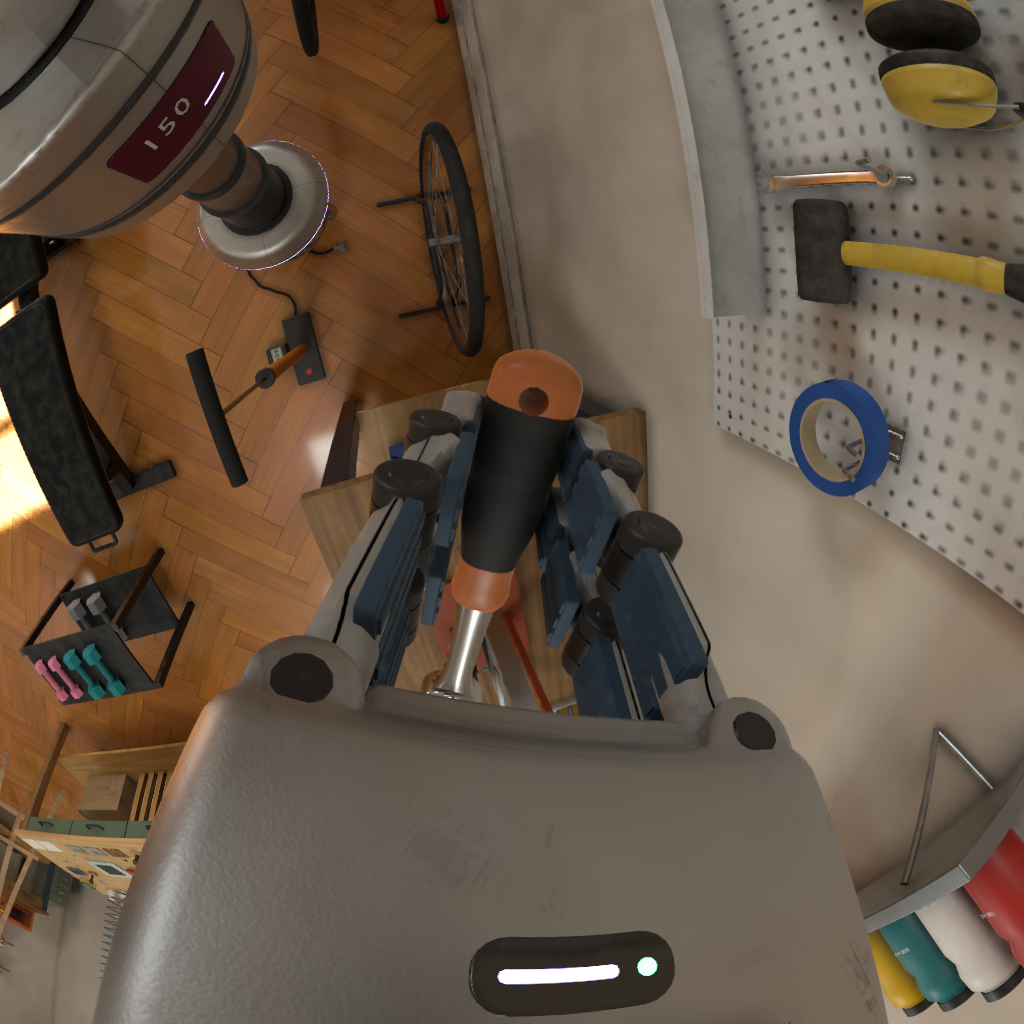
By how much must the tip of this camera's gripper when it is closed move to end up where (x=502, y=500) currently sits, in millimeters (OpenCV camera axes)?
(-3, 2, 3)

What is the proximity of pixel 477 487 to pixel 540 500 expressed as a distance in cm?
2.1

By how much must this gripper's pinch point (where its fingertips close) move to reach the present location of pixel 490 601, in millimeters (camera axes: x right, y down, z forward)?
(-8, 41, 31)

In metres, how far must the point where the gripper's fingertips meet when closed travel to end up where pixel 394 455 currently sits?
1.234

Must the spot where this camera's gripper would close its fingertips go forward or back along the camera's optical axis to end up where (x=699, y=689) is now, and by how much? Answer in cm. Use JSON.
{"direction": "back", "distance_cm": 7.9}

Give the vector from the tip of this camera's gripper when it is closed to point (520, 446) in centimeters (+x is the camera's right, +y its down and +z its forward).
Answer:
(0.3, -1.4, -0.8)

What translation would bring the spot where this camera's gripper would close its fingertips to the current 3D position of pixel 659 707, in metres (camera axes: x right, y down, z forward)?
(0.027, 0.041, -0.074)

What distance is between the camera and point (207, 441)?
1.417 meters

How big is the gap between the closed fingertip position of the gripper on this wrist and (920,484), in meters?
0.429

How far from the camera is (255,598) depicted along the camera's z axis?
1741mm

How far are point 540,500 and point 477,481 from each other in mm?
22

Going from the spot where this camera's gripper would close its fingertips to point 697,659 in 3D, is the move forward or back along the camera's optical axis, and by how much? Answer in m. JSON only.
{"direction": "back", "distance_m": 0.080}

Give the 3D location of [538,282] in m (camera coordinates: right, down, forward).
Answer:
(0.076, -0.662, 1.224)

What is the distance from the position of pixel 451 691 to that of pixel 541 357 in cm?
16.6

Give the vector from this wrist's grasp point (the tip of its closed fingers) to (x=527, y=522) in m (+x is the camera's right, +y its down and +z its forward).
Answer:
(0.006, 0.009, 0.009)

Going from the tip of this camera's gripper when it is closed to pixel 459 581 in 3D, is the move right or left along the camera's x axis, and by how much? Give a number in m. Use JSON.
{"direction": "left", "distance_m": 0.020}

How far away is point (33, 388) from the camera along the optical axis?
31.84 inches

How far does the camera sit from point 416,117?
44.35 inches

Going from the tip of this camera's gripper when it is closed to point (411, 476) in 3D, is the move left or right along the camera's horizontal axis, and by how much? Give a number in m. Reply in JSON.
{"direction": "left", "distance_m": 0.020}

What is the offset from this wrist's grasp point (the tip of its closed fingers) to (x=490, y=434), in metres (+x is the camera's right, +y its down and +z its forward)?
(-0.006, -0.018, -0.007)
